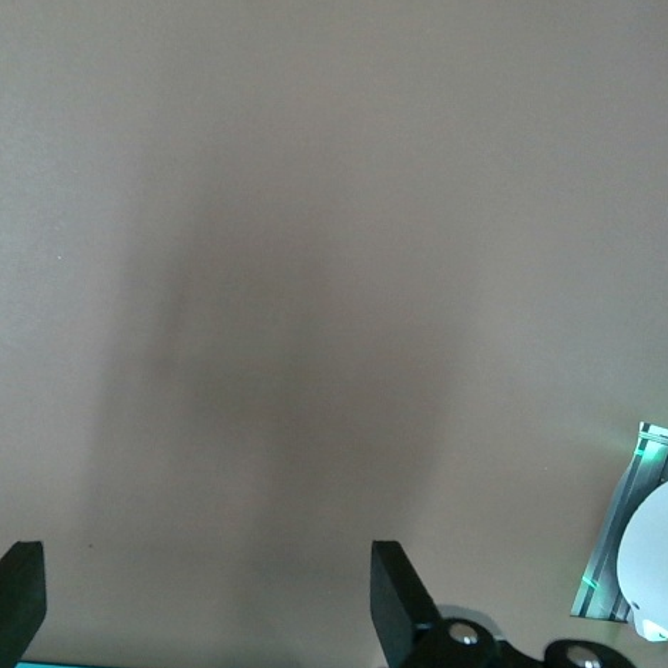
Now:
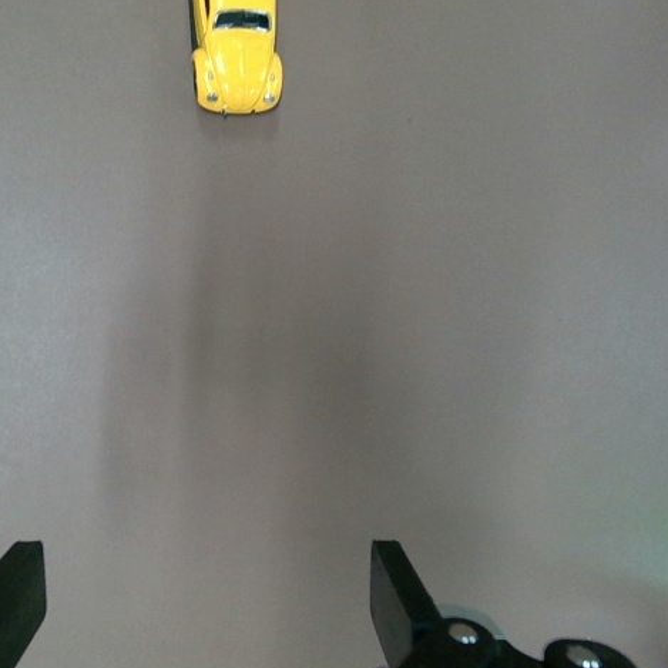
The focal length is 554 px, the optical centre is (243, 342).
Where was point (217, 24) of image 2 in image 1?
out of view
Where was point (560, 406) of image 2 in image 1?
[559, 262]
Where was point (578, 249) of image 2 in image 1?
[598, 132]
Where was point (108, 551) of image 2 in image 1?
[184, 288]
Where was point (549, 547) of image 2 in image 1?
[529, 380]
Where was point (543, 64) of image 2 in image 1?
out of view
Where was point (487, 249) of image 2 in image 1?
[528, 112]
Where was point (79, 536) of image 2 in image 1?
[162, 268]
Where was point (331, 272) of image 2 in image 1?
[403, 97]
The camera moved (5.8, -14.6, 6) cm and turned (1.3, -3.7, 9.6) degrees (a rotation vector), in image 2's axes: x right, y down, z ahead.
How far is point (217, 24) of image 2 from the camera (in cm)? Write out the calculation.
Match in image 1: out of view, so can't triangulate
Depth by eye ~ 27.7 cm
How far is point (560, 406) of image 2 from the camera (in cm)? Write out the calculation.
Match in image 1: (559, 262)
Lens distortion: small
With the camera's turn undone = (559, 262) rotated by (-1.3, 3.7, -9.6) degrees = (589, 215)
Shift in y = 215 - 406 = -191 px
Pixels from centre = 215 - 342 = -127 px
Depth = (focal length * move down - pixels from centre * move ahead) / shift = (554 * (-14.6) - (-127) * 6) / (-191) = (-8088.4 - (-762)) / (-191) = -7326.4 / (-191) = 38.4 cm
